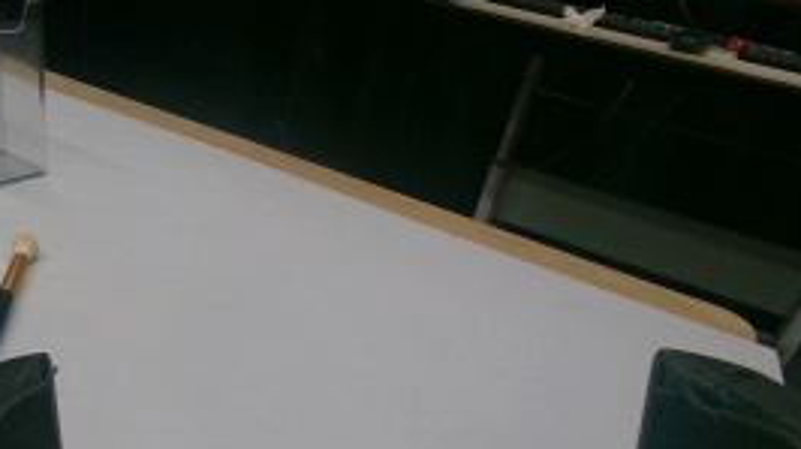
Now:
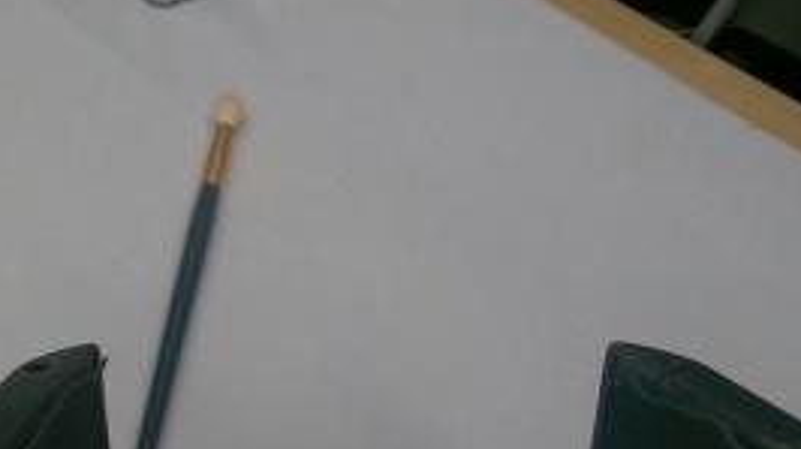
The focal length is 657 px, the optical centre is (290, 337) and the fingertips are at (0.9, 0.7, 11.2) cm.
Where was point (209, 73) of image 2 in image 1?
[11, 229]
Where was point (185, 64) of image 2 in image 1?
out of view
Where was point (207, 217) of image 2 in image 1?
[1, 314]
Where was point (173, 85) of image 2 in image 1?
out of view
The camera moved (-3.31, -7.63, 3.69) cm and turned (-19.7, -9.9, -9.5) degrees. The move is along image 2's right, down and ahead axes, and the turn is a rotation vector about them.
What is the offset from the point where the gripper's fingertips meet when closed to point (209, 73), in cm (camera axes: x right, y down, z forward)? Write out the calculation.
In image 1: (11, 229)
Lens distortion: small
Corrected for the turn = (11, 229) rotated by (19.7, 9.9, 9.5) degrees = (152, -54)
Disparity in y = -54 - 73 = -127 px
Pixels from centre = -54 - 337 = -391 px
Depth = (focal length * move down - pixels from centre * move ahead) / disparity = (657 * (-7.63) - (-391) * 3.69) / (-127) = (-5012.91 - (-1442.79)) / (-127) = -3570.12 / (-127) = 28.1 cm
Right of the camera = (x - centre x) * depth / focal length = (209 - 290) * 28.1 / 657 = -3.5 cm
Down from the camera = (y - centre y) * depth / focal length = (73 - 337) * 28.1 / 657 = -11.3 cm
Offset = (right, down, depth) - fingertips = (-3.5, -11.3, 28.1) - (0.9, 0.7, 11.2) = (-4.4, -12.0, 16.9) cm
Would the fingertips close on that exact spot? no
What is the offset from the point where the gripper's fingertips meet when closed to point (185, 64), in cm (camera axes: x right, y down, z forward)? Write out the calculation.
In image 1: out of view, so can't triangulate
Depth by eye ~ 28.0 cm
Right of the camera = (x - centre x) * depth / focal length = (185 - 290) * 28.0 / 657 = -4.5 cm
Down from the camera = (y - centre y) * depth / focal length = (64 - 337) * 28.0 / 657 = -11.6 cm
Offset = (right, down, depth) - fingertips = (-4.5, -11.6, 28.0) - (0.9, 0.7, 11.2) = (-5.4, -12.3, 16.8) cm
Would the fingertips close on that exact spot? no
